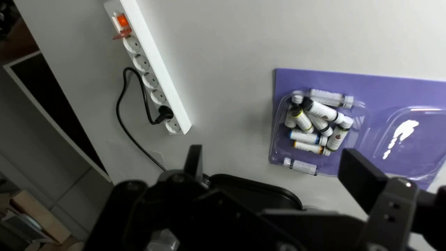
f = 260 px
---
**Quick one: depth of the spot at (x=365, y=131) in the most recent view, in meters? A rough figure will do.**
0.50 m

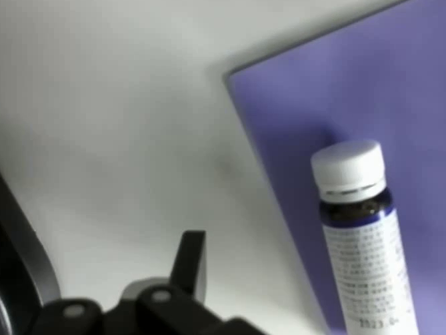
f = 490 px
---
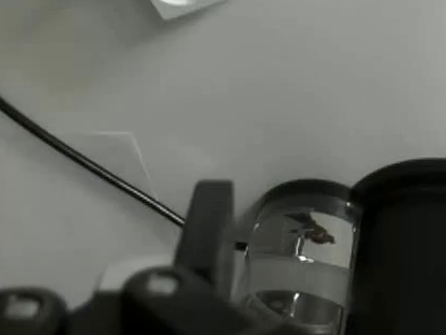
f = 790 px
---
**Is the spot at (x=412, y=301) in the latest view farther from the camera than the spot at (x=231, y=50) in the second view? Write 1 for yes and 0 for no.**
1

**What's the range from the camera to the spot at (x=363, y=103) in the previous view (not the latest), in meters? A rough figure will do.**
0.16 m

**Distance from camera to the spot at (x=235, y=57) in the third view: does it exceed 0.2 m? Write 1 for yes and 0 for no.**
1

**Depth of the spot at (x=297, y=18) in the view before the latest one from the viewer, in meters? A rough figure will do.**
0.15 m

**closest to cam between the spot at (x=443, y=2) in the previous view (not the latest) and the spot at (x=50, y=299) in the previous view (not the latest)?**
the spot at (x=443, y=2) in the previous view (not the latest)

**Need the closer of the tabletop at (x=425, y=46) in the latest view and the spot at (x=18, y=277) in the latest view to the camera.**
the tabletop at (x=425, y=46) in the latest view

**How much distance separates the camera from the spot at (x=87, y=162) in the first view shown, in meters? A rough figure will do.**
1.36 m

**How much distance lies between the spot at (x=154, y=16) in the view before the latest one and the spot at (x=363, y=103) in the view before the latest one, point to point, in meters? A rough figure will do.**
0.07 m

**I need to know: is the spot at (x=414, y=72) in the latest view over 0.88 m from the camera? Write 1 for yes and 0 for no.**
0

